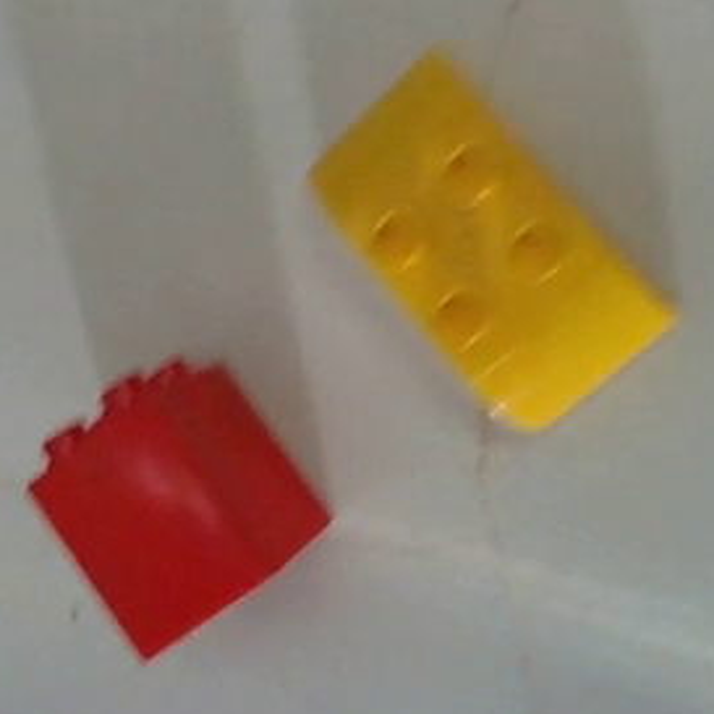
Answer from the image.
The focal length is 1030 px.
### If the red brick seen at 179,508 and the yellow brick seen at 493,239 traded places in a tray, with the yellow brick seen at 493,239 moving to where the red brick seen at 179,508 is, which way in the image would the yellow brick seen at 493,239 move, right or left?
left

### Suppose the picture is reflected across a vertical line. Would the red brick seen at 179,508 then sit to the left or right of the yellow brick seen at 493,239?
right

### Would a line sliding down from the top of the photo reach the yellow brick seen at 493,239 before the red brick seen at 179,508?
yes

